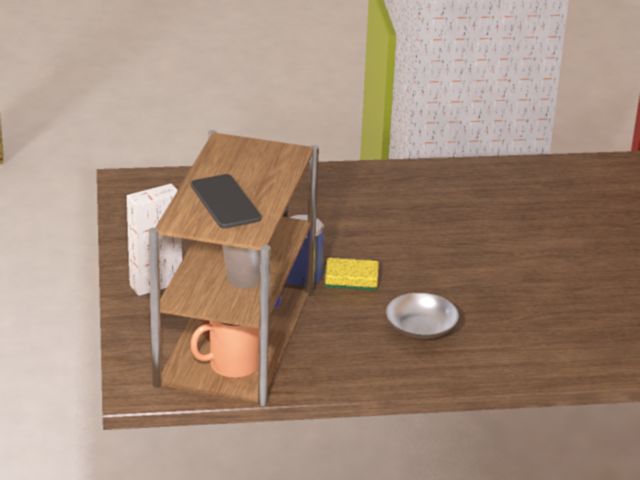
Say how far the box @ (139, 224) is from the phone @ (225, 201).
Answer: 0.29 metres
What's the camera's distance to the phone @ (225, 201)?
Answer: 2.64 metres
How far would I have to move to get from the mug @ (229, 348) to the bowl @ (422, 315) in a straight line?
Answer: 0.38 metres
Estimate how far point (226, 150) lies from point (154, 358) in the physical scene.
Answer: 0.37 metres
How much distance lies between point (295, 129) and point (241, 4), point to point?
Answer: 0.86 metres
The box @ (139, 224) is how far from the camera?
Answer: 2.87 metres
